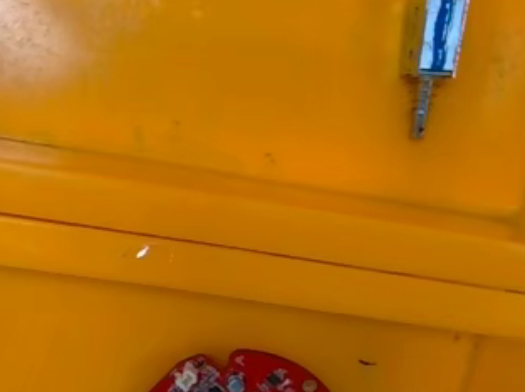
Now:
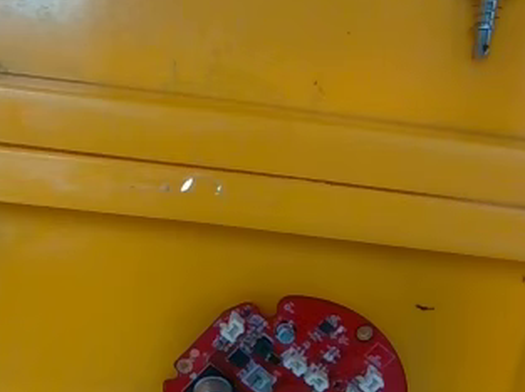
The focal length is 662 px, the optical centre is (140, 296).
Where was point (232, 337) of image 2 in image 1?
[186, 386]
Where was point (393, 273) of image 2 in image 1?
[337, 330]
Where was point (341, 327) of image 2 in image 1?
[287, 380]
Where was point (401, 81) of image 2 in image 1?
[346, 156]
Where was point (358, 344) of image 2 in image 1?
out of view
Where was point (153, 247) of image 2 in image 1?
[115, 299]
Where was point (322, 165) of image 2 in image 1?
[266, 238]
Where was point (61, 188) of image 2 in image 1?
[28, 251]
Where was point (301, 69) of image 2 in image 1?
[255, 142]
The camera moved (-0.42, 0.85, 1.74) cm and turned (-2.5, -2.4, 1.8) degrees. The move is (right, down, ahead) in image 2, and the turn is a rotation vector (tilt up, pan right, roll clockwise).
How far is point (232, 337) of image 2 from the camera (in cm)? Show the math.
Match in image 1: (186, 386)
Lens distortion: small
Corrected for the turn = (186, 386) rotated by (2.5, 2.4, -1.8) degrees = (216, 355)
Parallax in y = 355 - 337 = 18 px
Pixels from centre = 355 - 296 = 59 px
Depth = (focal length * move down - pixels from centre * move ahead) / parallax = (662 * 0.85 - 59 * 1.74) / 18 = (562.7 - 102.66) / 18 = 460.04 / 18 = 25.6 cm
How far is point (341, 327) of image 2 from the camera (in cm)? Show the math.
Match in image 1: (287, 380)
Lens distortion: small
Corrected for the turn = (287, 380) rotated by (2.5, 2.4, -1.8) degrees = (318, 346)
Parallax in x = 318 - 341 = -23 px
Pixels from centre = 318 - 140 = 178 px
Depth = (focal length * move right - pixels from centre * move ahead) / parallax = (662 * (-0.42) - 178 * 1.74) / (-23) = (-278.04 - 309.72) / (-23) = -587.76 / (-23) = 25.6 cm
